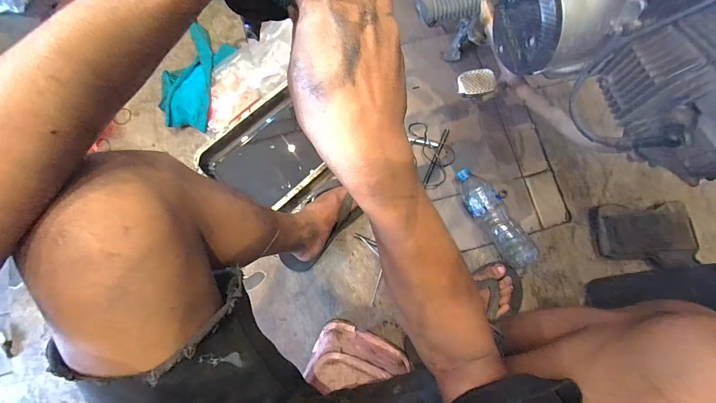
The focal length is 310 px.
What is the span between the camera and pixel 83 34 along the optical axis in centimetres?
15.2

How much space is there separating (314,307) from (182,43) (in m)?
0.746

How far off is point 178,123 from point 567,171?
93.0cm

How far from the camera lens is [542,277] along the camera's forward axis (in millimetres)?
678

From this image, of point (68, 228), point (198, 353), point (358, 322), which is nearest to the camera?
point (68, 228)

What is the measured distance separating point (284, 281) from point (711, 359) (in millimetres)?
622

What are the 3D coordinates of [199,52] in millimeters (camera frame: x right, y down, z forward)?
(-389, -365, 756)

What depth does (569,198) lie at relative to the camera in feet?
2.366

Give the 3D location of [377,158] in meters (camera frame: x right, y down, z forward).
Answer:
(0.012, -0.026, 0.185)

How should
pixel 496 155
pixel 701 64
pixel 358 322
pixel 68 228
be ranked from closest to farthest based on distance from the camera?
1. pixel 68 228
2. pixel 701 64
3. pixel 358 322
4. pixel 496 155

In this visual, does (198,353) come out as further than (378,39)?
Yes

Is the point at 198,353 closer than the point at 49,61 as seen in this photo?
No

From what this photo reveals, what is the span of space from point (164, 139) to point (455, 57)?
0.745 metres

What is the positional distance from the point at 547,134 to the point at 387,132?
71.4 centimetres

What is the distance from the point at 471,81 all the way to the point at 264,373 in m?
0.472

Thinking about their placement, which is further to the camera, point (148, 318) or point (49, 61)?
point (148, 318)

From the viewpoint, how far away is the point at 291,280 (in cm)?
67.8

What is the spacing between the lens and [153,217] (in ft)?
0.703

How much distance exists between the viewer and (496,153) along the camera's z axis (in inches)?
28.98

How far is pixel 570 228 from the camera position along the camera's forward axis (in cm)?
71.6

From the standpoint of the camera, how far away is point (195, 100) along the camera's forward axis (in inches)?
27.93

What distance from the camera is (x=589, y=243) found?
69.9cm

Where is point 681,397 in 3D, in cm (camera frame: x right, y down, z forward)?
(20.5, 12.4, 19.5)
